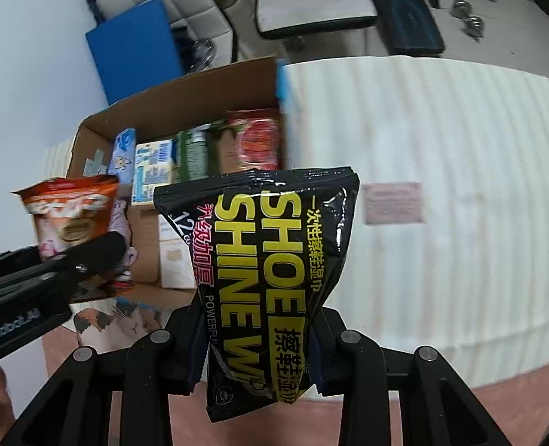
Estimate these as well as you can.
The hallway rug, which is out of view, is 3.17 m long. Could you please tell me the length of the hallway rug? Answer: The hallway rug is 3.17 m long.
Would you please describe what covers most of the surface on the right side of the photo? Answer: It is covered by a pale cloth with faint stripes.
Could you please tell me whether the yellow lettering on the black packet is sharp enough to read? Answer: Yes, the yellow lettering on the black packet is clear enough to read.
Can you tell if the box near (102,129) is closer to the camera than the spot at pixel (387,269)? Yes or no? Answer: No.
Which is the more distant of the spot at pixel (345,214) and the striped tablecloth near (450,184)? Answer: The striped tablecloth near (450,184).
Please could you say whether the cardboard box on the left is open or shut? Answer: The cardboard box is open, with several items showing inside.
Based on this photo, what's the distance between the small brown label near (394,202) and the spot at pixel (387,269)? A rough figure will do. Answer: Approx. 0.07 m.
